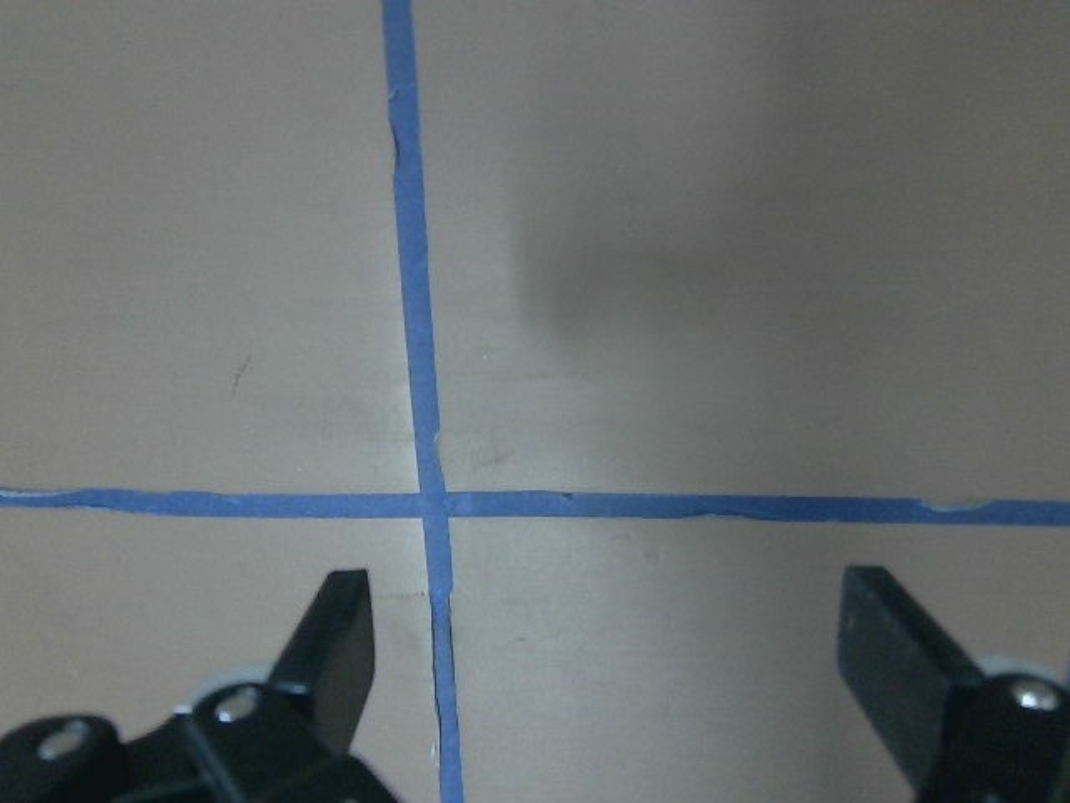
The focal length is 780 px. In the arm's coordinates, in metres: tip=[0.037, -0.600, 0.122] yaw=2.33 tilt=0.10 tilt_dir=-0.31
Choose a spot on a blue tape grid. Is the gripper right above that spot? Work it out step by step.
Blue tape grid: at (432, 506)
Spot straight below the gripper: (619, 418)
Error right in the picture: about -0.071 m
Error up in the picture: about -0.035 m
Picture right, in the arm's axes = (cos(yaw), sin(yaw)) = (cos(2.33), sin(2.33)) = (-0.688, 0.725)
Picture up, in the arm's axes = (-sin(yaw), cos(yaw)) = (-0.725, -0.688)
Move = error right * picture right + error up * picture up = -0.071 * (-0.688, 0.725) + (-0.035) * (-0.725, -0.688) = (0.074, -0.027) m
Target = tip + move = (0.037, -0.600) + (0.074, -0.027) = (0.111, -0.627) m
Length of the move = sqrt(0.074^2 + (-0.027)^2) = 0.079 m
Lined up (within 0.02 m)? 0.079 >= 0.02, so no
